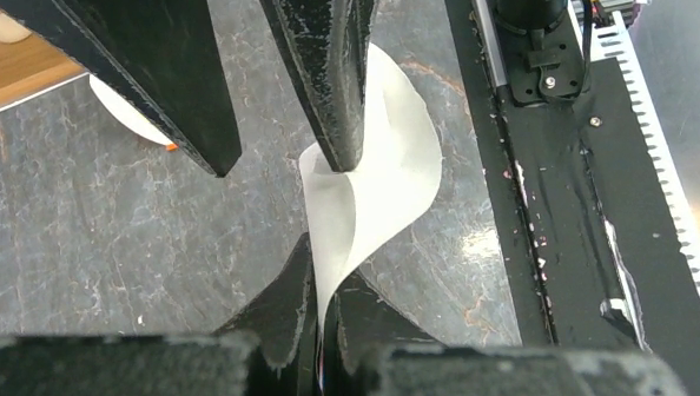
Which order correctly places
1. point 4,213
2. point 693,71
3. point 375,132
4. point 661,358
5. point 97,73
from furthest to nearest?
1. point 4,213
2. point 693,71
3. point 661,358
4. point 375,132
5. point 97,73

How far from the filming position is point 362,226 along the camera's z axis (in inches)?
4.30

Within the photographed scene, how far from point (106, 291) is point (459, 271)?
0.35m

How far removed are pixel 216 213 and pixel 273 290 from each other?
1.427ft

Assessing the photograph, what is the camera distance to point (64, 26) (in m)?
0.08

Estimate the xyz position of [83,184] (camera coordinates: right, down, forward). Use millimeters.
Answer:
(-300, -15, 557)

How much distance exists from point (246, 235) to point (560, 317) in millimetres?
293

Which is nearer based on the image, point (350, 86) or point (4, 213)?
point (350, 86)

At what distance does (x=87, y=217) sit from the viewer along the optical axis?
54.4cm

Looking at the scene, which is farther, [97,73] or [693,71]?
[693,71]

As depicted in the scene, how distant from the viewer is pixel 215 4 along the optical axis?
594 mm

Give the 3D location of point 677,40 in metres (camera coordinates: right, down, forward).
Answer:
(0.305, -0.147, 0.479)

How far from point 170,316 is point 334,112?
452 millimetres

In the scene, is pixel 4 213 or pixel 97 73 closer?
pixel 97 73

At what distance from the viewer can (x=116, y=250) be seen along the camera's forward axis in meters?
0.53

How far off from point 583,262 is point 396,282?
0.523 ft

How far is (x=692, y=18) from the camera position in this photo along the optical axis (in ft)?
1.58

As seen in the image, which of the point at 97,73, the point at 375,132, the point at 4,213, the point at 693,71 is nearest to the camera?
the point at 97,73

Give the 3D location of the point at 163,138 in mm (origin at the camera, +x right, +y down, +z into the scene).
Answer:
(-201, -64, 536)

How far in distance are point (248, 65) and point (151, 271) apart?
24.5 centimetres

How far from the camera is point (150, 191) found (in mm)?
538

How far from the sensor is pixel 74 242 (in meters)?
0.54

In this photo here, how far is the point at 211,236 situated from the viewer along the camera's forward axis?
51.1cm
